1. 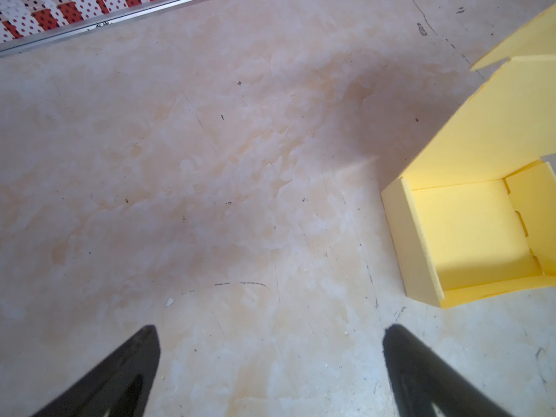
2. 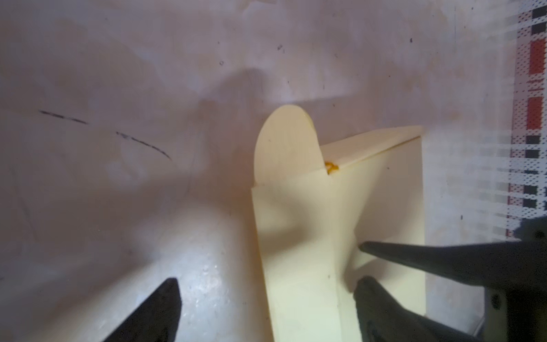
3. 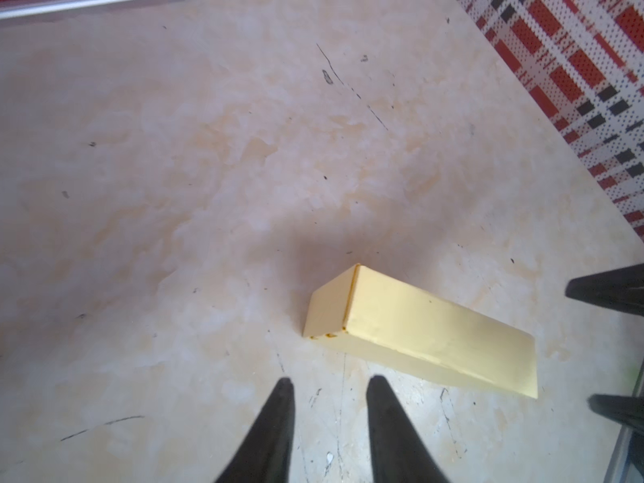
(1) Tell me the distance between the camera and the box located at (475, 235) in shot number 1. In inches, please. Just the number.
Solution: 9.9
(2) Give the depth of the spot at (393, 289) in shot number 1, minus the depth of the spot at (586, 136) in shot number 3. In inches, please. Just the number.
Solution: -10.9
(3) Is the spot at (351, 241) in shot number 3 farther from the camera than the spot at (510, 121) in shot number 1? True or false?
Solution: True
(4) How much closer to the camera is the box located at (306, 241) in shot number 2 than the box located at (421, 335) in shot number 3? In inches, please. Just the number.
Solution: 2.2
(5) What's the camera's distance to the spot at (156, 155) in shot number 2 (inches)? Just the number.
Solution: 4.2
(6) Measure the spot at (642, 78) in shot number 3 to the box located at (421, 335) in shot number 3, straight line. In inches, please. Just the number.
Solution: 23.9
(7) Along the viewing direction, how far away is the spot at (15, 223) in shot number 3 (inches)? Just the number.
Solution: 8.5
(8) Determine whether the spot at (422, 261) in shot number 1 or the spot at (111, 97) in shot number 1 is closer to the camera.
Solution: spot at (422, 261) in shot number 1
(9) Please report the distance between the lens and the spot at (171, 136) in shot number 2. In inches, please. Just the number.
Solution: 4.3
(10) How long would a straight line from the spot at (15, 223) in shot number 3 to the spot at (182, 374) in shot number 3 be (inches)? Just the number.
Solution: 6.5
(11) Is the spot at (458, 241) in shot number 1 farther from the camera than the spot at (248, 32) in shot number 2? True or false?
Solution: True
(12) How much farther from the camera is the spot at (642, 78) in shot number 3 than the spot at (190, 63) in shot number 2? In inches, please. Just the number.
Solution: 12.3
